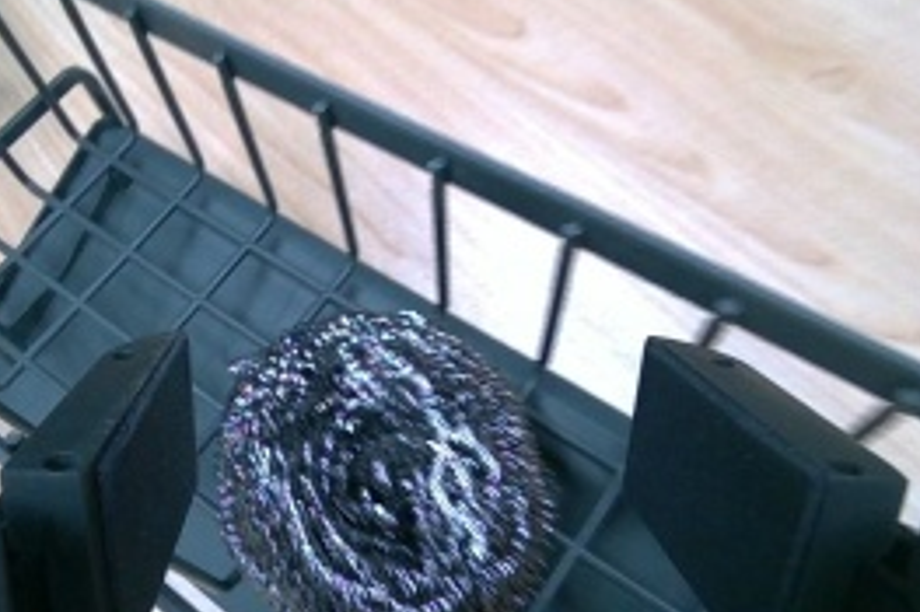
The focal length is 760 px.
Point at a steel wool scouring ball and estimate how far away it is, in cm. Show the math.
Pixel: (386, 505)
Endpoints: (247, 571), (519, 405)
Size in the image = √((519 - 247)² + (571 - 405)²) = 319 px
Real size ≈ 5.4 cm
Distance from the camera = focal length · real size / size in the image = 760 · 5.4 / 319 = 12.9 cm
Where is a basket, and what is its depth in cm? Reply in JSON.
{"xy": [166, 187], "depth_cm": 22.1}
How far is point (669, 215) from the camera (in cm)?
23.9
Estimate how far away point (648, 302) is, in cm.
22.7
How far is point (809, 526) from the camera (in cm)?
7.0
